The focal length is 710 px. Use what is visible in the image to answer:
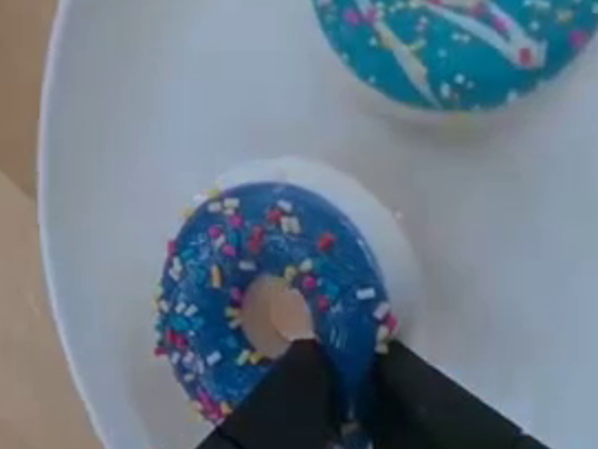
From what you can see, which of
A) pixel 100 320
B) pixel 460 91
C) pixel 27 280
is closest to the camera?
pixel 460 91

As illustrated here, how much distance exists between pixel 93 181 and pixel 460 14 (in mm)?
67

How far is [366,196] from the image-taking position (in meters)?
0.12

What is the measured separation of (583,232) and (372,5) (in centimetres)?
4.8

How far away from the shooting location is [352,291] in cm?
10.8

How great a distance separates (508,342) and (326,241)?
3.5cm

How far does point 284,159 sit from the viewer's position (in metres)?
0.12

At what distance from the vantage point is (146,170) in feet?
0.41

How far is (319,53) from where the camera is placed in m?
0.12

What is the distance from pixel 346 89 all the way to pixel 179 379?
0.184 ft

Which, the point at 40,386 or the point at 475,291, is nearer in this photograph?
the point at 475,291

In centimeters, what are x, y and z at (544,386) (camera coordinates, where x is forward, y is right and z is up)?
(11.6, 4.0, -2.6)

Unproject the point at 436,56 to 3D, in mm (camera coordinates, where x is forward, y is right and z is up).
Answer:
(106, 20, 25)

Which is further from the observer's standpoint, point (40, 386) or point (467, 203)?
point (40, 386)

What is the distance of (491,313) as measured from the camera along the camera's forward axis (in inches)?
4.56

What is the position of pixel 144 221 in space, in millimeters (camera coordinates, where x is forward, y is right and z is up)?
(126, -27, 1)

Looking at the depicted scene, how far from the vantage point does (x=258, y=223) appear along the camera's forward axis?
0.11 metres

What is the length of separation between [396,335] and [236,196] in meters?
0.03

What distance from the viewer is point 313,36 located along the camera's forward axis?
0.12m

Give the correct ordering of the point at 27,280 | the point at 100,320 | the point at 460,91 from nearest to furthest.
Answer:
the point at 460,91 → the point at 100,320 → the point at 27,280

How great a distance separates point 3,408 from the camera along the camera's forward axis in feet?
0.51

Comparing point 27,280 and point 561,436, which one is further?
point 27,280
